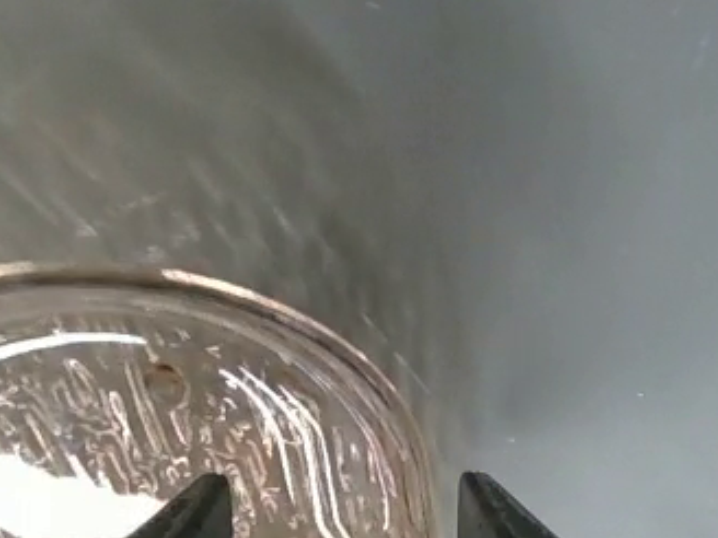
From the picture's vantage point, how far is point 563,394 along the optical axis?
15.2cm

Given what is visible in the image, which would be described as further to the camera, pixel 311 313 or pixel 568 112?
pixel 311 313

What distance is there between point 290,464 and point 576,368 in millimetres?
54

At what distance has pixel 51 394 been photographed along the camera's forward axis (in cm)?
14.6

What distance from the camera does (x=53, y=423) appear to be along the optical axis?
0.487 ft

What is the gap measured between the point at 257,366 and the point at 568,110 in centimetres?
6.4

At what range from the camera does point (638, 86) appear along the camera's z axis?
0.126m

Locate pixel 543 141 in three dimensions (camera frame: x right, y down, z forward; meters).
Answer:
(0.028, -0.019, 0.131)

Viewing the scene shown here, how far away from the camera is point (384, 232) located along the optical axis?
0.141m

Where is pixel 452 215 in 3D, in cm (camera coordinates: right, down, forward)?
(1.5, -0.8, 13.8)

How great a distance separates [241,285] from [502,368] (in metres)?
0.048

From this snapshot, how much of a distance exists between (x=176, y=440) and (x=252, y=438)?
0.014 metres

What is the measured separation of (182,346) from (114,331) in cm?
1.1

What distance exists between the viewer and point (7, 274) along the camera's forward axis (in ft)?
0.481

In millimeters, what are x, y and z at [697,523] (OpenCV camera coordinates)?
(66, 50, 162)

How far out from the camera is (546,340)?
147mm

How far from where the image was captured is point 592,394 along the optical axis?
0.495ft

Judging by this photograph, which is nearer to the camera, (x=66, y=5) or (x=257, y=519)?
(x=66, y=5)

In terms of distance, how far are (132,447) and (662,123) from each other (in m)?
0.103

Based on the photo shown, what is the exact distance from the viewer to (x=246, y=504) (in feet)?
0.513
